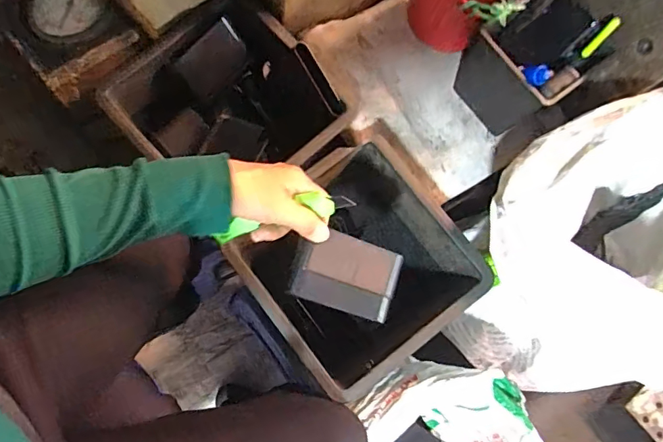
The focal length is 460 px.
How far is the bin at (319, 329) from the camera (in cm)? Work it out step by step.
Edge pixels: (291, 347), (452, 223)
Actual size ~ 28.5 cm
Apparent size = sqrt((452 - 291)**2 + (347 - 223)**2) = 203 px
Distance from the camera = focal length * actual size / apparent size = 460 * 28.5 / 203 = 64.6 cm
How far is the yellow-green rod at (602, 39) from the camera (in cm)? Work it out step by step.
Edge pixels: (619, 17), (581, 58)
Actual size ~ 6.9 cm
Apparent size = sqrt((619 - 581)**2 + (58 - 17)**2) = 56 px
Distance from the camera = focal length * actual size / apparent size = 460 * 6.9 / 56 = 56.7 cm
